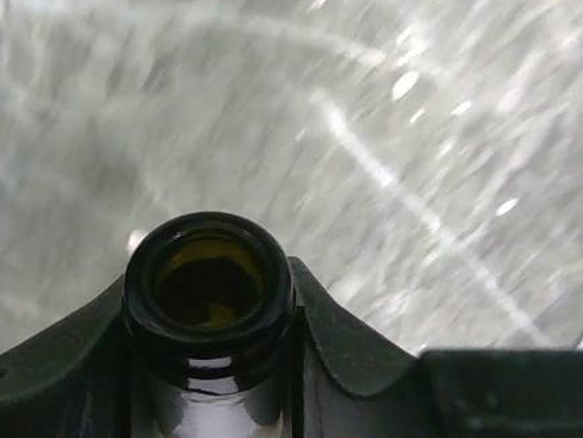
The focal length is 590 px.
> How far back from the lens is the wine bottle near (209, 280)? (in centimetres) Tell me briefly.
12.1cm or so.
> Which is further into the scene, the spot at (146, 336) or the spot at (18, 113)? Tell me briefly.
The spot at (18, 113) lies farther out.
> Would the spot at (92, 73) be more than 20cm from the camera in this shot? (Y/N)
N
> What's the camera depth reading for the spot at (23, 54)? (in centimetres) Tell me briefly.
Estimated at 14.8cm.
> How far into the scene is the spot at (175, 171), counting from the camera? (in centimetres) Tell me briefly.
Roughly 19.0cm from the viewpoint.
